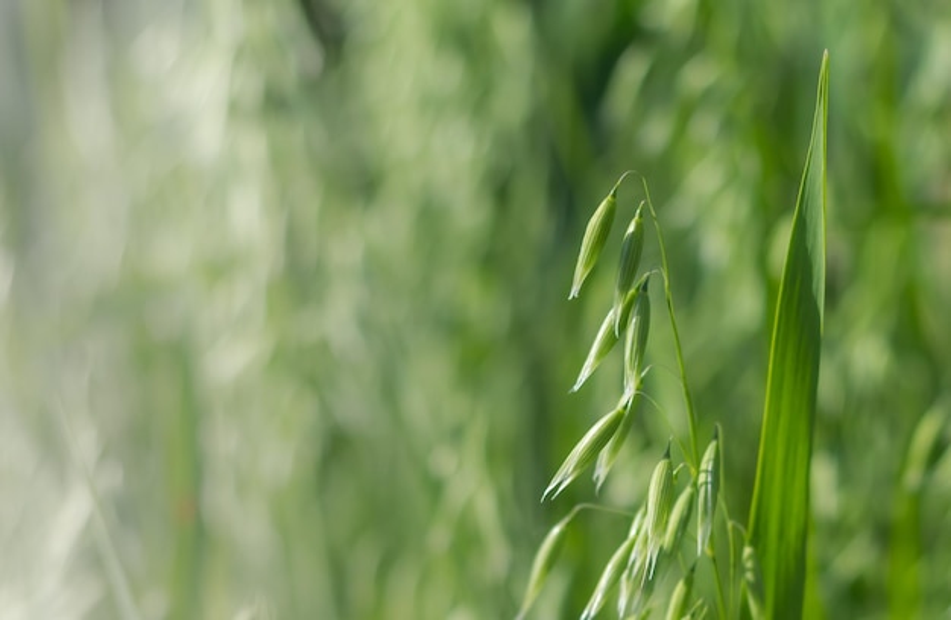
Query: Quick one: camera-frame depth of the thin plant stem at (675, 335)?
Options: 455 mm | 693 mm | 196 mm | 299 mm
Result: 299 mm
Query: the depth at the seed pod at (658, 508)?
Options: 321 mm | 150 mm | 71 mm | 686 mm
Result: 321 mm
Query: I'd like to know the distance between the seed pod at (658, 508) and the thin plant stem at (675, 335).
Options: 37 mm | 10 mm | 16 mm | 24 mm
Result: 37 mm
